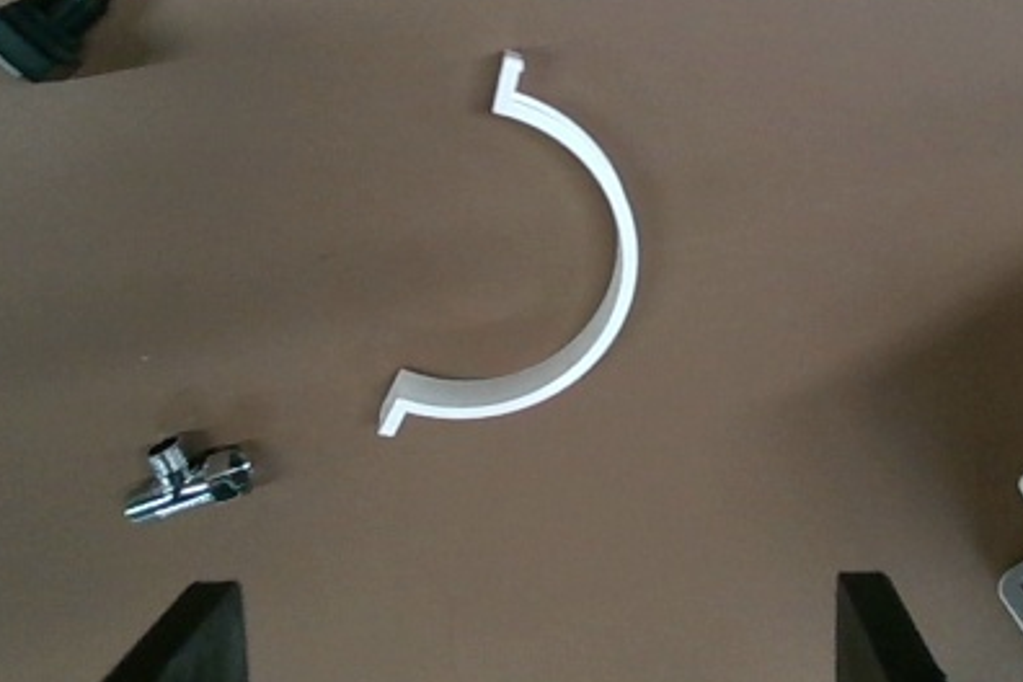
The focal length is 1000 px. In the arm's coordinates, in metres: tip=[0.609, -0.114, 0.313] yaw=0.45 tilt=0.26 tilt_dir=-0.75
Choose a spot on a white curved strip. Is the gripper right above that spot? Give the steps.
White curved strip: pixel (414, 391)
Spot straight below the gripper: (519, 132)
Gap right in the image ≈ -0.057 m
Gap up in the image ≈ -0.125 m
Image right, in the arm's axes = (cos(yaw), sin(yaw)) = (cos(0.45), sin(0.45)) = (0.900, 0.435)
Image up, in the arm's axes = (-sin(yaw), cos(yaw)) = (-0.435, 0.900)
Move = gap right × image right + gap up × image up = -0.057 × (0.900, 0.435) + (-0.125) × (-0.435, 0.900) = (0.003, -0.137) m
Target = tip + move = (0.609, -0.114) + (0.003, -0.137) = (0.612, -0.251) m
Length of the move = √(0.003² + (-0.137)²) = 0.137 m
Lined up (within 0.02 m)? 0.137 ≥ 0.02, so no
